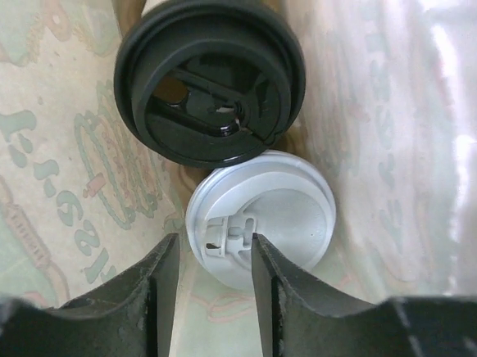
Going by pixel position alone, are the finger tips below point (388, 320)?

no

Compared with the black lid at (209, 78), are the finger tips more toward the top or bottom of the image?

bottom

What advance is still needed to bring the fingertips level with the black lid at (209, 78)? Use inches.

1.9 inches

